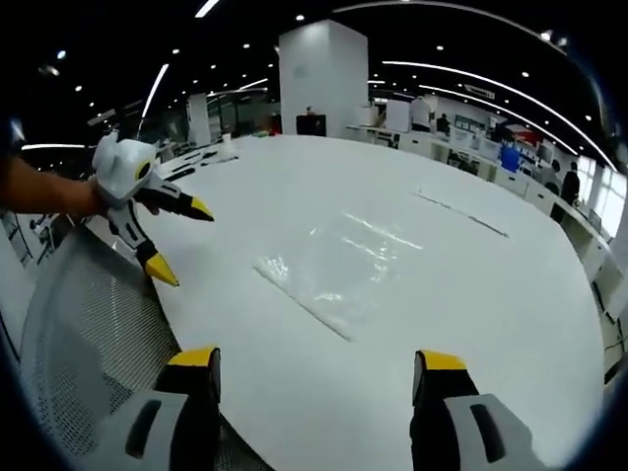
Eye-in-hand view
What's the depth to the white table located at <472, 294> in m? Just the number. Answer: 0.22
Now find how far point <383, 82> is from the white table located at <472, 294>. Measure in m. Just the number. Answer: 5.82
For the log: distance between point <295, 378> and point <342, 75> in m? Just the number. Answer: 2.98
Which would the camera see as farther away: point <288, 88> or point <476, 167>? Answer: point <476, 167>
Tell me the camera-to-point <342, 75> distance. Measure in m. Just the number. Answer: 2.11
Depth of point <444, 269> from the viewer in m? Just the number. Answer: 0.27
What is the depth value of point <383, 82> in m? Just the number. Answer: 4.08
